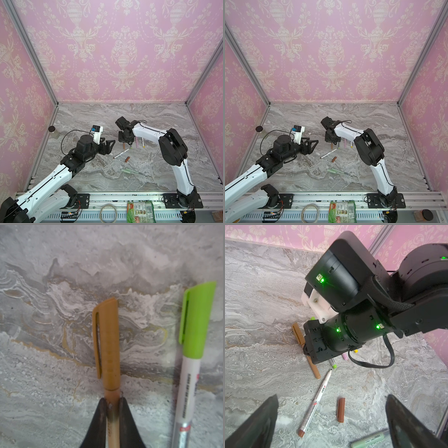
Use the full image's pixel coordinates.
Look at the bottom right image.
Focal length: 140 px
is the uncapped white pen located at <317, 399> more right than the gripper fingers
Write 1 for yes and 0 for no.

0

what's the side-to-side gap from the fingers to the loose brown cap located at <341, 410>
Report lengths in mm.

22 mm right

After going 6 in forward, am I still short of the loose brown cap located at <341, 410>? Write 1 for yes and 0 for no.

0

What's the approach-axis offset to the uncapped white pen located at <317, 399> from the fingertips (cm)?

11.9 cm

